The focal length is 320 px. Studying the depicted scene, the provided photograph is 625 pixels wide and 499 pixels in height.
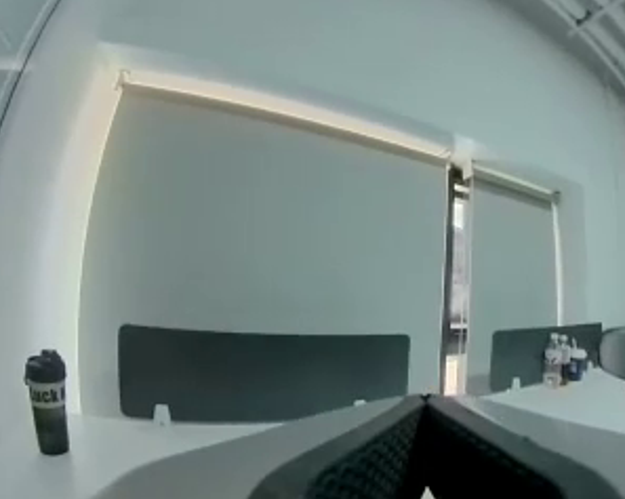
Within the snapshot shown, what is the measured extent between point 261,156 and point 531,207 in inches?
55.78

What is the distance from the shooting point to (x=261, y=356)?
0.883 m

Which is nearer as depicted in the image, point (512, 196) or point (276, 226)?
point (276, 226)

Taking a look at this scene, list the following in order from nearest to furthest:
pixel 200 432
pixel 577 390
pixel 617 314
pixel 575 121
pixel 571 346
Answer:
1. pixel 200 432
2. pixel 577 390
3. pixel 571 346
4. pixel 617 314
5. pixel 575 121

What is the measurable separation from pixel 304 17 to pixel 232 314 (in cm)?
109.8

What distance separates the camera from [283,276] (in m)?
1.117

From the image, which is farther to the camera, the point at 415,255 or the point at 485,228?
the point at 485,228

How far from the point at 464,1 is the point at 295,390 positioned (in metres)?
2.033

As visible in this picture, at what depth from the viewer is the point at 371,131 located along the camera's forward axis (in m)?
1.256

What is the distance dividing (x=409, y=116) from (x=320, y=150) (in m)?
0.370

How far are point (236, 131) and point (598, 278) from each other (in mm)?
1976

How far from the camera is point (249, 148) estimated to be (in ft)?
3.759

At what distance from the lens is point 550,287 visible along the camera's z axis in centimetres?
141.2

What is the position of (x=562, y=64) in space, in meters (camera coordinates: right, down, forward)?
(1.634, -1.359, 1.552)

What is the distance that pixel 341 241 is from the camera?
1.174 meters

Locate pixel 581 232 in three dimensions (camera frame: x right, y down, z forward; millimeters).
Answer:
(1474, -98, 1338)

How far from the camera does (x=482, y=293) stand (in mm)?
1302

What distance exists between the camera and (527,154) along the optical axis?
1304 millimetres

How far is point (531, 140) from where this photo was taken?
4.369 feet

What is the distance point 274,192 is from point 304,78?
408mm

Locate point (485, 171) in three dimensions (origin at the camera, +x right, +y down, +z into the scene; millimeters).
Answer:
(843, -406, 1404)

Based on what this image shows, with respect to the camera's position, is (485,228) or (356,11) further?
(485,228)

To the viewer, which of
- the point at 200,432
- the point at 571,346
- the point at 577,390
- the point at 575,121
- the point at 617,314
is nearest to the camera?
the point at 200,432
